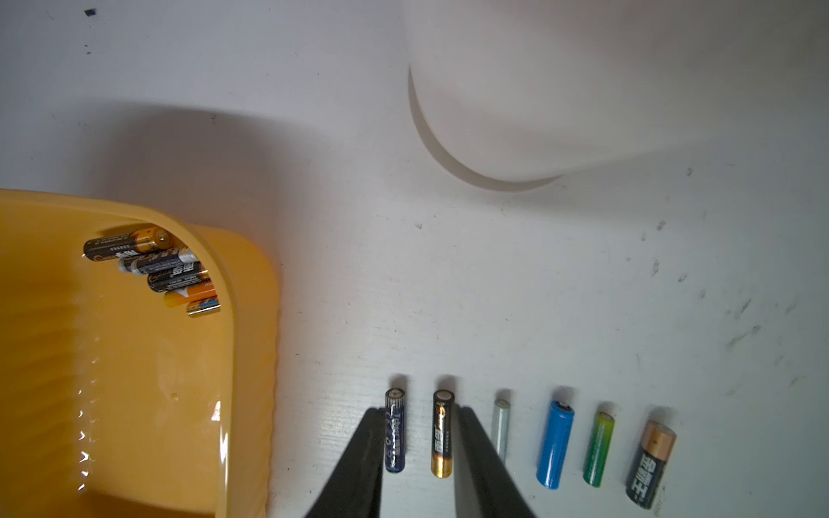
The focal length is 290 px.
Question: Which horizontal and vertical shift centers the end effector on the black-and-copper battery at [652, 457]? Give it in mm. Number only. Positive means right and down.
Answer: [148, 98]

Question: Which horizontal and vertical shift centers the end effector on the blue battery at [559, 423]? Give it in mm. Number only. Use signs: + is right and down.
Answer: [90, 80]

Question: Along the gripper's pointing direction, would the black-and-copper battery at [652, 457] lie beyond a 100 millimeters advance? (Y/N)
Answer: N

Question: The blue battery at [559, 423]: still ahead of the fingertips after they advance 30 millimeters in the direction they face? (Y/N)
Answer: Y

